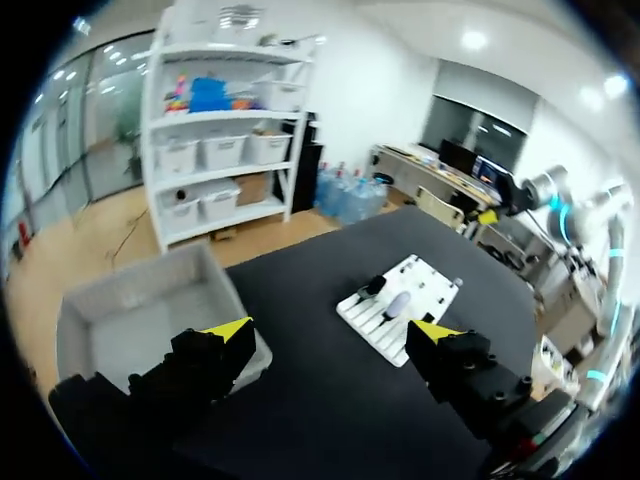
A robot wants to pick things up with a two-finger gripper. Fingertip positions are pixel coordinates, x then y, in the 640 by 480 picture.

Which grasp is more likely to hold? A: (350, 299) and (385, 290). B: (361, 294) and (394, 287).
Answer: A

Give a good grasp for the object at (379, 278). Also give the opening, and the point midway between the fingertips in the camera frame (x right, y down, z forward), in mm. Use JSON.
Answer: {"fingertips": [[360, 286], [378, 302]], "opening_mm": 47, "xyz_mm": [75, 95, 388]}

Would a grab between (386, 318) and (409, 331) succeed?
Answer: No

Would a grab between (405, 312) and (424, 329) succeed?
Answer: No

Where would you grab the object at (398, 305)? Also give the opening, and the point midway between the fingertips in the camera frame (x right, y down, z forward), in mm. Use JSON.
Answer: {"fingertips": [[385, 301], [404, 317]], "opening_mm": 45, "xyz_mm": [112, 112, 339]}

